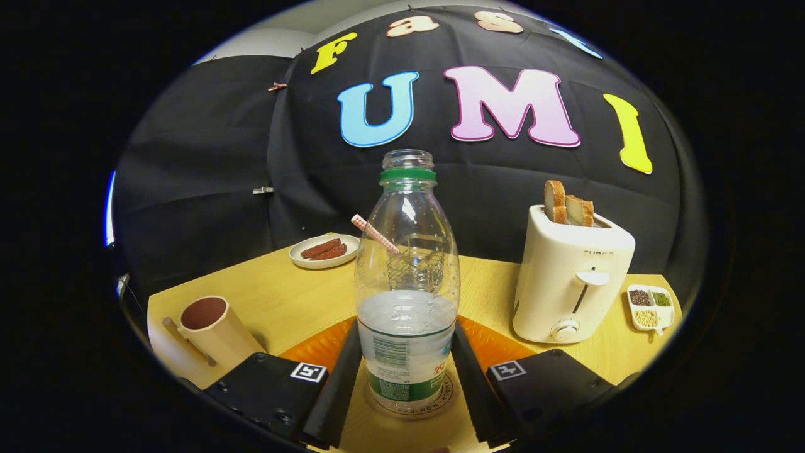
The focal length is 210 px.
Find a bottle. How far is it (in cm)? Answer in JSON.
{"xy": [406, 269], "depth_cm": 9.6}
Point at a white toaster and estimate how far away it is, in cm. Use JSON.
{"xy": [577, 257], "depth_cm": 13.9}
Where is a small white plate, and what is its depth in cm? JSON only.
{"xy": [348, 240], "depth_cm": 61.5}
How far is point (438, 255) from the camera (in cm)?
9.9
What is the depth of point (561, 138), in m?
0.344
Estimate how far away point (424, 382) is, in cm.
9.7
